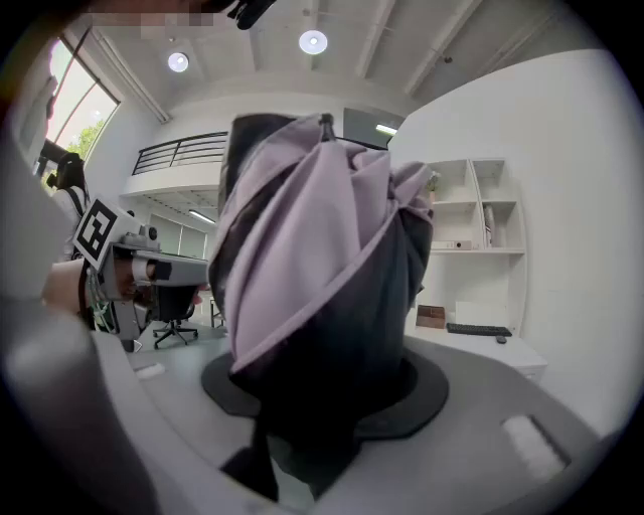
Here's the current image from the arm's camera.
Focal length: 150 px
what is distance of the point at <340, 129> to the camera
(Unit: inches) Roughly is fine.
I'd say 110 inches.
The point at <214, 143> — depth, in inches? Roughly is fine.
It's 92 inches away.
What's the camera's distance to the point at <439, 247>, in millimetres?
The depth is 808 millimetres.
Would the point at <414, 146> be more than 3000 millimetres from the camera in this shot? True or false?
false
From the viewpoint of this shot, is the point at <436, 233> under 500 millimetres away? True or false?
false
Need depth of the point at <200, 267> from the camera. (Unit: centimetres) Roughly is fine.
Somewhere near 15 centimetres.
